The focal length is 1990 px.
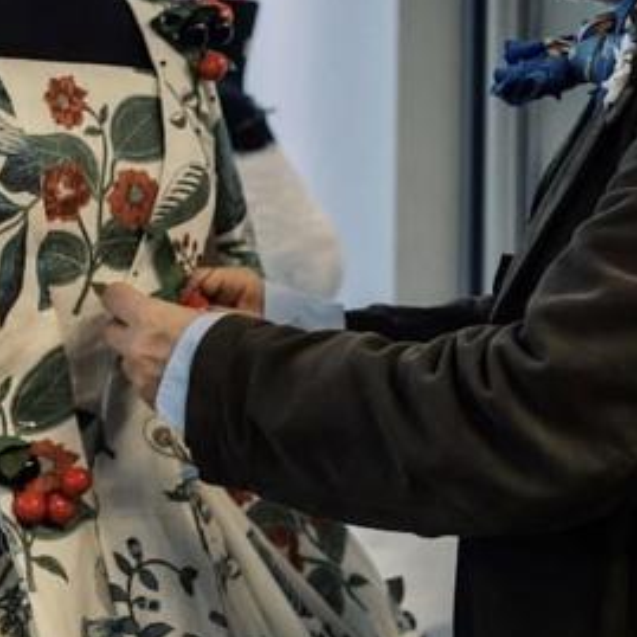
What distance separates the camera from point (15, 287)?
1210 mm

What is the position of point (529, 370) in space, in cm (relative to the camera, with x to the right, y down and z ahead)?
(11, 3, 103)

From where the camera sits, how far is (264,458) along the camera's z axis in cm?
109

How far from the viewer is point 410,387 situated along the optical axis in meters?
1.06

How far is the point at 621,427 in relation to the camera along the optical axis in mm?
1015

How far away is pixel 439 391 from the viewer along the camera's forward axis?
3.45 feet

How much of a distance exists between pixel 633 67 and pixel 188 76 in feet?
1.19

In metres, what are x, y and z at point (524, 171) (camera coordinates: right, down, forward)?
(0.29, -0.20, 2.80)

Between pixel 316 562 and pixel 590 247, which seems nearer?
pixel 590 247

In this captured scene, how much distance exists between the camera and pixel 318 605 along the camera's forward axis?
133 cm

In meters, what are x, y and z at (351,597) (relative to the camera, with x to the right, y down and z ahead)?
(0.02, 0.19, 1.39)

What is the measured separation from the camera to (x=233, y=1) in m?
1.76

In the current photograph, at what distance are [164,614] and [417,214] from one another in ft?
5.03

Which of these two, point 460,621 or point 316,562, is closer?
point 460,621

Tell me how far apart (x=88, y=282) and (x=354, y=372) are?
26 cm

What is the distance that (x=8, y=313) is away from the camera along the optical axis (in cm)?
121

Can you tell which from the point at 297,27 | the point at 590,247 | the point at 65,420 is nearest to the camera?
the point at 590,247

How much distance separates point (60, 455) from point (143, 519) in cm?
7

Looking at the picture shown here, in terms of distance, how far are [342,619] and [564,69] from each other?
15.5 inches

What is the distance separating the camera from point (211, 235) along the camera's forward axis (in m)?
1.40

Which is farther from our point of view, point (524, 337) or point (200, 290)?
point (200, 290)

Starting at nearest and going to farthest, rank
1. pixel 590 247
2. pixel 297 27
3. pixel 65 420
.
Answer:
1. pixel 590 247
2. pixel 65 420
3. pixel 297 27

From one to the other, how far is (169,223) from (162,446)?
0.49 feet
